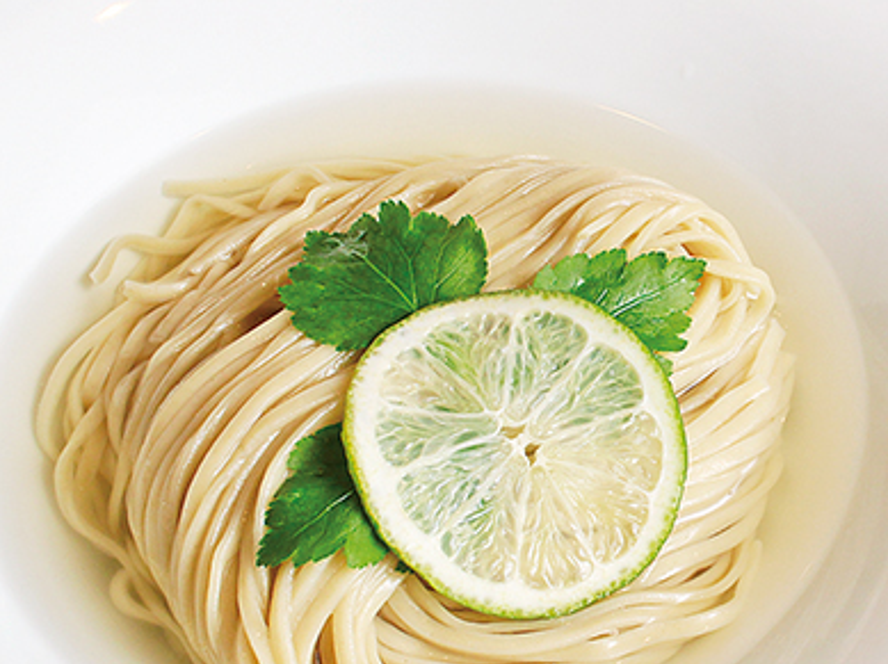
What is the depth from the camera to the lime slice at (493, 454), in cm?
52.2
